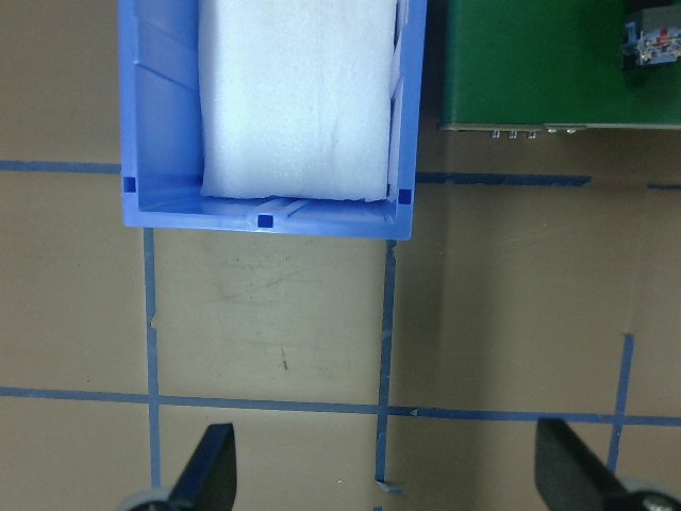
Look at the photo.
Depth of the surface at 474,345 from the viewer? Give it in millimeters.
About 494mm.

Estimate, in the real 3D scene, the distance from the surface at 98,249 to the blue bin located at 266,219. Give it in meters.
About 0.246m.

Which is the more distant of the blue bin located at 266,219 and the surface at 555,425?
The blue bin located at 266,219.

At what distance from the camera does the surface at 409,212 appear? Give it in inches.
About 13.0in.

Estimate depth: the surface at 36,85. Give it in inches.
About 18.3in.

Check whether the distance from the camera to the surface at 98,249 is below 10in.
No.

